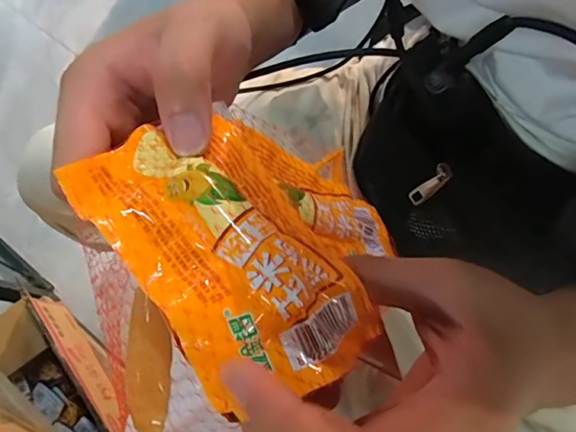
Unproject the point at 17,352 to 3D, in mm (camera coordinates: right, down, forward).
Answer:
(-474, 238, 796)

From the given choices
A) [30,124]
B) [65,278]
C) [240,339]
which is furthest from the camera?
[30,124]

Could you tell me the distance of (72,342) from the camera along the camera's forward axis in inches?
34.37

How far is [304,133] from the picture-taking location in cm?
46.2

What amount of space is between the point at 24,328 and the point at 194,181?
0.811 meters

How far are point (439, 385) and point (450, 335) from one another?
2.2cm

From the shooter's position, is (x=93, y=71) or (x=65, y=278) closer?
(x=93, y=71)

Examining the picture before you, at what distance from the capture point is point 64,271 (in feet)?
3.502

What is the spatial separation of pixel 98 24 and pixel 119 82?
4.075ft

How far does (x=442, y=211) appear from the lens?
386mm

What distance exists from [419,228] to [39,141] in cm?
42.3

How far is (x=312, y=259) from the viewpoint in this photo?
16.7 centimetres

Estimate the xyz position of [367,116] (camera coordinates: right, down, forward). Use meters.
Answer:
(0.079, -0.100, 0.459)

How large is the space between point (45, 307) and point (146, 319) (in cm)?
81.4

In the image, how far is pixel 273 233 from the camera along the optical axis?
16.0cm

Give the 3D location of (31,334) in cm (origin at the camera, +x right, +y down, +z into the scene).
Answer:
(-45.8, 21.2, 81.2)

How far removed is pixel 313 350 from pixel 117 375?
886 millimetres

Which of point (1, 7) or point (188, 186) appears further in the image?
point (1, 7)

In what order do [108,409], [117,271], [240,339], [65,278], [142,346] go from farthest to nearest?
1. [65,278]
2. [108,409]
3. [117,271]
4. [142,346]
5. [240,339]

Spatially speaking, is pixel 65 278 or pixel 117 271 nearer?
pixel 117 271

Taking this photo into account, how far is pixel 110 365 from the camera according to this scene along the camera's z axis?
921mm

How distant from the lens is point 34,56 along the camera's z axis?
1.251m

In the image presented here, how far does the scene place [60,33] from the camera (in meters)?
1.216
